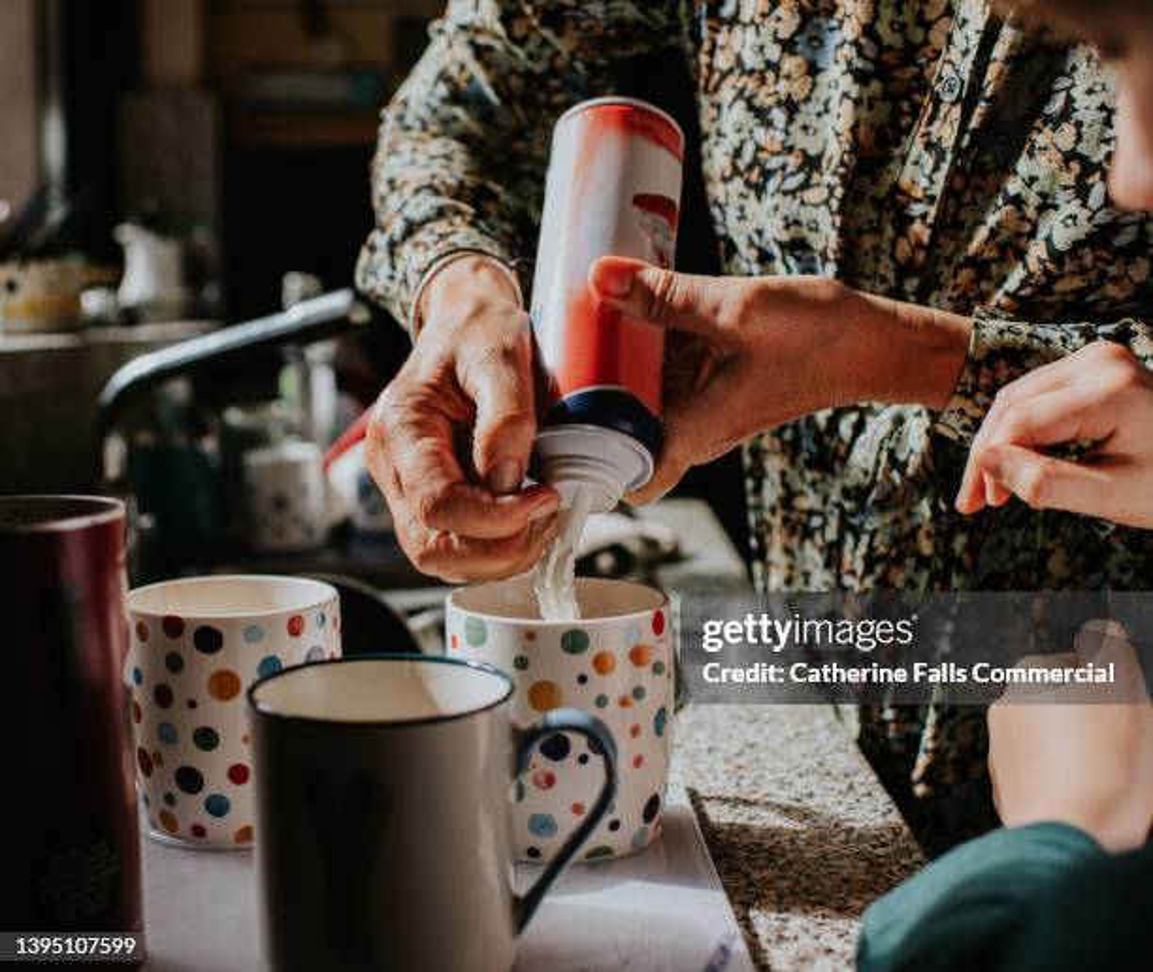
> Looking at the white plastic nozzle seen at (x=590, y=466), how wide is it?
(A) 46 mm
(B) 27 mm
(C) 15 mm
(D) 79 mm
(A) 46 mm
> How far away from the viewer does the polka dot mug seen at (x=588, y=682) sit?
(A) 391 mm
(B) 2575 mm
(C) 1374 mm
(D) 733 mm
(D) 733 mm
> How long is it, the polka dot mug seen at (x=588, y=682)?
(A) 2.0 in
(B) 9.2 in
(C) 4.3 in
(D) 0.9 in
(C) 4.3 in
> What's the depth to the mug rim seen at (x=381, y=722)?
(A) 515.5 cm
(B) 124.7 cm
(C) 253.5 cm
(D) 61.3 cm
(D) 61.3 cm
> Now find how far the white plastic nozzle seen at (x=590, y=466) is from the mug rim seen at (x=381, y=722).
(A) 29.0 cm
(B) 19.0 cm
(B) 19.0 cm
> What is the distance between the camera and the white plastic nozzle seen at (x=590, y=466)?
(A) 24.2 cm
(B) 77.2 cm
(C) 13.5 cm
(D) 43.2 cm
(B) 77.2 cm
